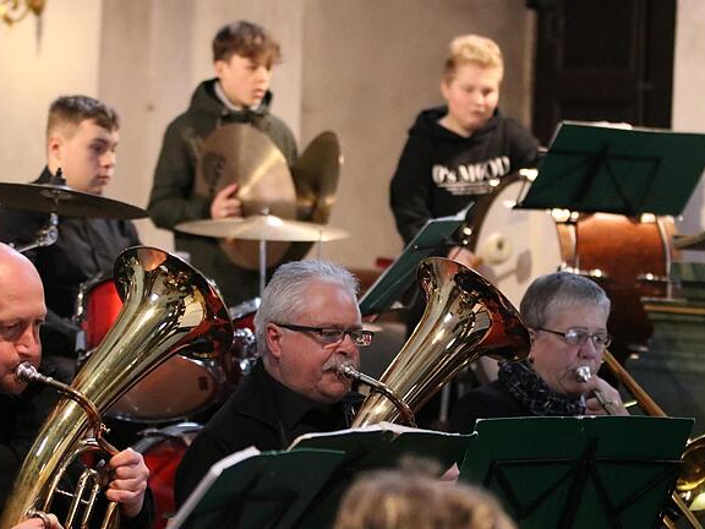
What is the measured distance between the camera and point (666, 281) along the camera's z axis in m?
14.1

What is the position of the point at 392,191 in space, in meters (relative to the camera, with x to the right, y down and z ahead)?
(0.19, -0.34, 14.58)

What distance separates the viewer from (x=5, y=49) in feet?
56.0

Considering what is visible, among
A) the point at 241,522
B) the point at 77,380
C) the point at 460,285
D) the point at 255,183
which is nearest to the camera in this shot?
the point at 241,522

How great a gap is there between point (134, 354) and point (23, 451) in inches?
14.1

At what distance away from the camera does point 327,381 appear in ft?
26.8

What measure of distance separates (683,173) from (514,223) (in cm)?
143

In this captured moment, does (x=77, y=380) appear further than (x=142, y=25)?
No

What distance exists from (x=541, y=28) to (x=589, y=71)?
2.52 ft

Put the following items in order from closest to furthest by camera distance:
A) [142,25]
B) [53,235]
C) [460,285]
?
[460,285]
[53,235]
[142,25]

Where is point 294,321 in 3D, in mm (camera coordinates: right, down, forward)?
(-153, 150, 8242)

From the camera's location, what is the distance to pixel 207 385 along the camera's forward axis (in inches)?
439

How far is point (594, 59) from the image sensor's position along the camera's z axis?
19368 mm

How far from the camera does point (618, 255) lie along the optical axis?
46.1ft

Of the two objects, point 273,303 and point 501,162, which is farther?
point 501,162

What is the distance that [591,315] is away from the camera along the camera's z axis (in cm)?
943

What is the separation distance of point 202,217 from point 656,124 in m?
6.11

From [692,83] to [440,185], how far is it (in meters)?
1.25

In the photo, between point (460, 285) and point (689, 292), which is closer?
point (460, 285)

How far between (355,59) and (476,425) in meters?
12.1

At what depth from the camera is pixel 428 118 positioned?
14690mm

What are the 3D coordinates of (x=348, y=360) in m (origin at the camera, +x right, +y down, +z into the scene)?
(-0.01, 0.25, 8.20)

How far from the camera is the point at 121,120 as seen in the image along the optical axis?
17.5 meters
